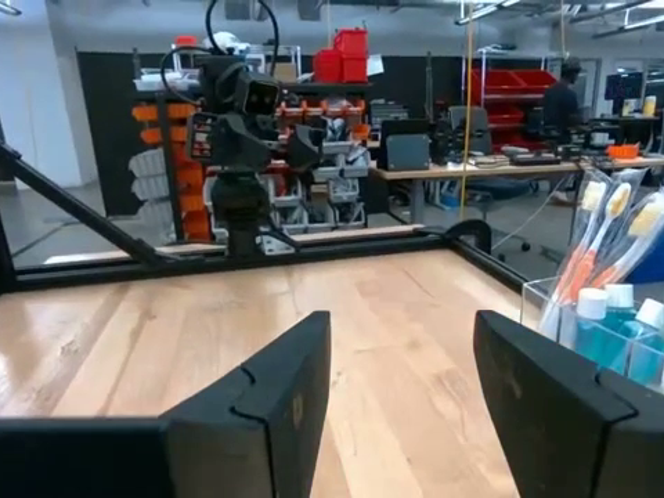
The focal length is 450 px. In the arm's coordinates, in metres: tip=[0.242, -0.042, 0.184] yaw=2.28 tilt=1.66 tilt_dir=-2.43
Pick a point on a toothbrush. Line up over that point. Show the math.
Toothbrush: at (650, 222)
Going straight down, the gripper lands: below the picture
Offset right in the picture ≈ 0.223 m
Offset up in the picture ≈ 0.250 m
Picture right, in the arm's axes = (cos(yaw), sin(yaw)) = (cos(2.28), sin(2.28)) = (-0.651, 0.759)
Picture up, in the arm's axes = (-sin(yaw), cos(yaw)) = (-0.759, -0.651)
Move = offset right × picture right + offset up × picture up = 0.223 × (-0.651, 0.759) + 0.250 × (-0.759, -0.651) = (-0.335, 0.007) m
New position = tip + move = (0.242, -0.042) + (-0.335, 0.007) = (-0.093, -0.035) m
Distance to move = √((-0.335)² + 0.007²) = 0.335 m
Already lined up (within 0.02 m)? 0.335 ≥ 0.02, so no
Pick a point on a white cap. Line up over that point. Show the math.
White cap: at (592, 296)
Going straight down, the gripper lands: below the picture
Offset right in the picture ≈ 0.180 m
Offset up in the picture ≈ 0.247 m
Picture right, in the arm's axes = (cos(yaw), sin(yaw)) = (cos(2.28), sin(2.28)) = (-0.651, 0.759)
Picture up, in the arm's axes = (-sin(yaw), cos(yaw)) = (-0.759, -0.651)
Move = offset right × picture right + offset up × picture up = 0.180 × (-0.651, 0.759) + 0.247 × (-0.759, -0.651) = (-0.305, -0.024) m
New position = tip + move = (0.242, -0.042) + (-0.305, -0.024) = (-0.063, -0.066) m
Distance to move = √((-0.305)² + (-0.024)²) = 0.306 m
Already lined up (within 0.02 m)? 0.306 ≥ 0.02, so no
